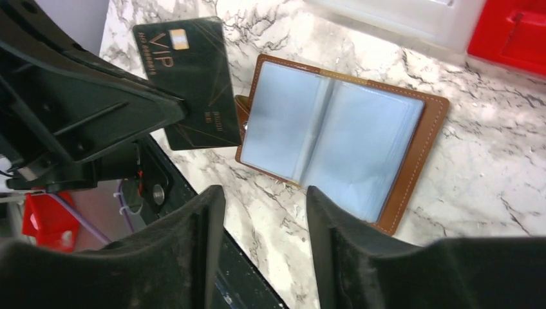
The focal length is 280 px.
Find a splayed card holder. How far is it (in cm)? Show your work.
Pixel: (340, 132)
Endpoints: (250, 94), (422, 168)
Span in the image = √((422 − 250)² + (168 − 94)²) = 187 px
Real span ≈ 14.9 cm
Depth = focal length × real span / span in the image = 280 × 14.9 / 187 = 22.3 cm
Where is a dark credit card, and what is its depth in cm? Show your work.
Pixel: (181, 45)
Endpoints: (176, 21), (197, 148)
Span in the image = √((197 − 176)² + (148 − 21)²) = 129 px
Real span ≈ 8.2 cm
Depth = focal length × real span / span in the image = 280 × 8.2 / 129 = 17.8 cm
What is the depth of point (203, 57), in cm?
16.8
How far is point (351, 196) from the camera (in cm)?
21.7
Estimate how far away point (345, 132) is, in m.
0.216
